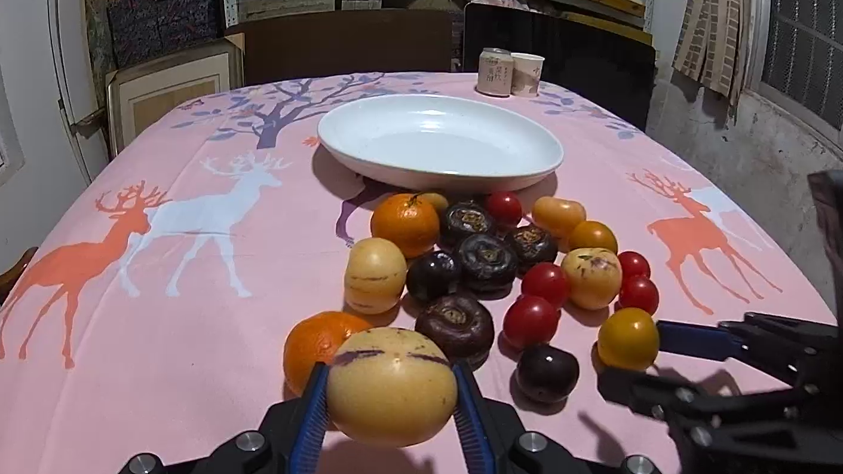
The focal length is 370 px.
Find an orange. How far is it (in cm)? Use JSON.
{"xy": [316, 346], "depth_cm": 14.7}
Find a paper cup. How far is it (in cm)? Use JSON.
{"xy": [528, 76], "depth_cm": 58.7}
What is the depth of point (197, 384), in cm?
16.8
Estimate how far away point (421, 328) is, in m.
0.18
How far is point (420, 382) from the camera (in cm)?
9.3
